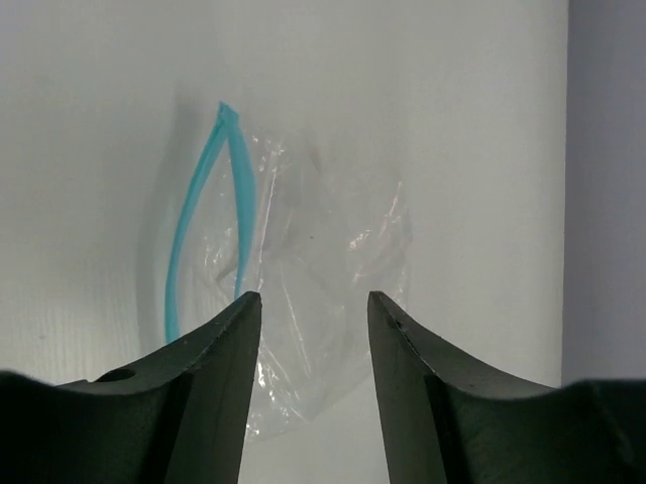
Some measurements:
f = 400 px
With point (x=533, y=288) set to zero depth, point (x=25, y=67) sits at -24.0 cm.
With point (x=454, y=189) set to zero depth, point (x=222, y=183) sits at -11.1 cm.
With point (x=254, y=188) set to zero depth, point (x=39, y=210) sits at -6.1 cm.
